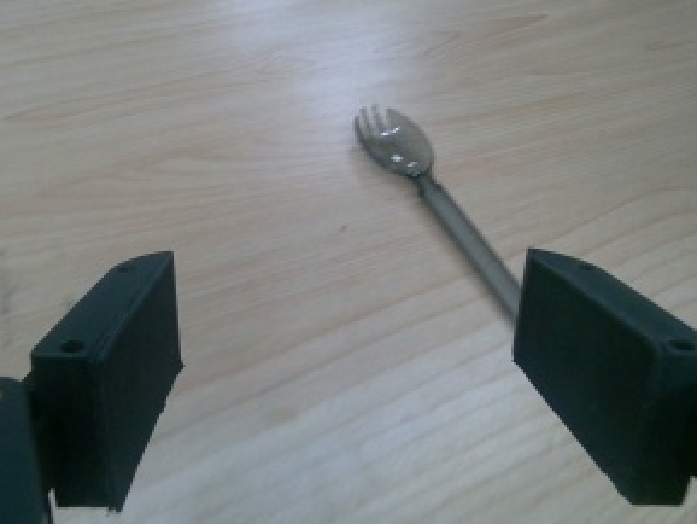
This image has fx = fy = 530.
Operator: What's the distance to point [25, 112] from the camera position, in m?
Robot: 0.226
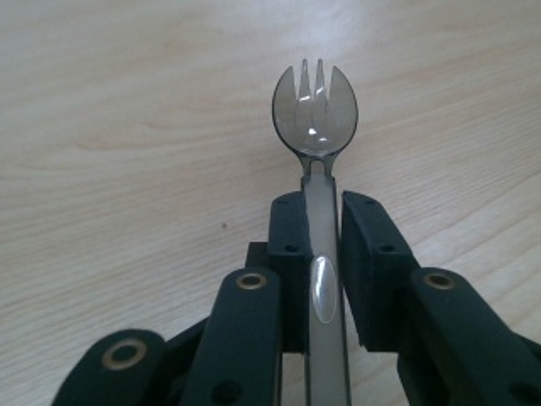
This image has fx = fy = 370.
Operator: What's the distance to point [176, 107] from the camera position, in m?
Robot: 0.171
